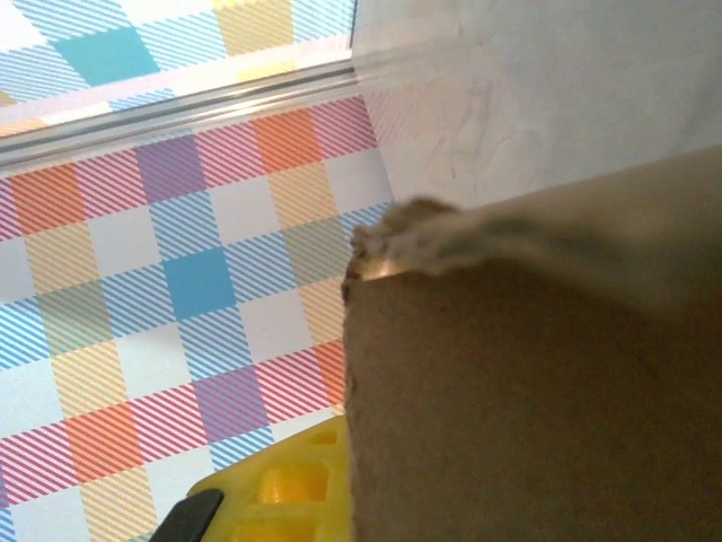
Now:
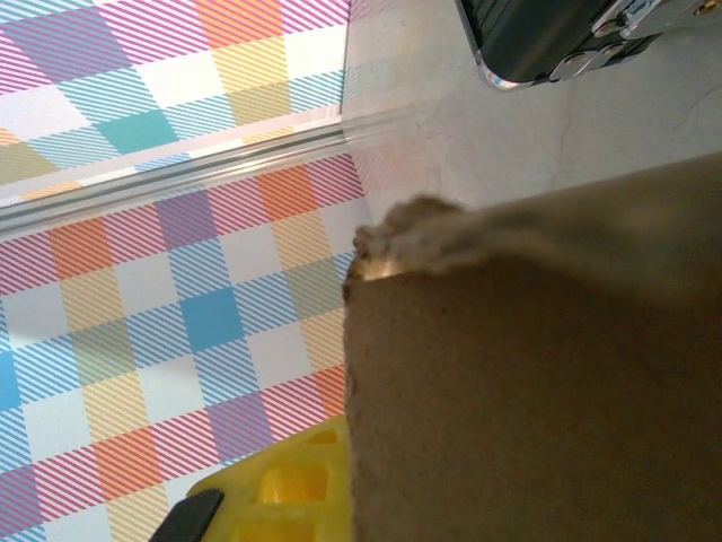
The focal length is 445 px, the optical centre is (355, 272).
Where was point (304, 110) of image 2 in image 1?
[308, 38]
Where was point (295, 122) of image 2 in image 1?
[297, 55]
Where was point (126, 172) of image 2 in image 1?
[99, 110]
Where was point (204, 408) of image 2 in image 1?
[190, 383]
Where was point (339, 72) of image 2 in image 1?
out of view
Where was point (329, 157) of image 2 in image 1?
[337, 100]
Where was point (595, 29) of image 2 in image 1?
out of view
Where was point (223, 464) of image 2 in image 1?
[212, 445]
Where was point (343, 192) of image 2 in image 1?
[352, 142]
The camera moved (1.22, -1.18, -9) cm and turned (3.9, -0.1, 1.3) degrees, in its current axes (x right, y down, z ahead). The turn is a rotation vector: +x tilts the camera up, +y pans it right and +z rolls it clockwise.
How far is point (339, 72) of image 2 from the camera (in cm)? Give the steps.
Same point in image 1: out of view, so can't triangulate
Depth by eye: about 62.7 cm
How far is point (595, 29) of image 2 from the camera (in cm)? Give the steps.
Same point in image 1: out of view, so can't triangulate
Depth by eye: about 11.8 cm
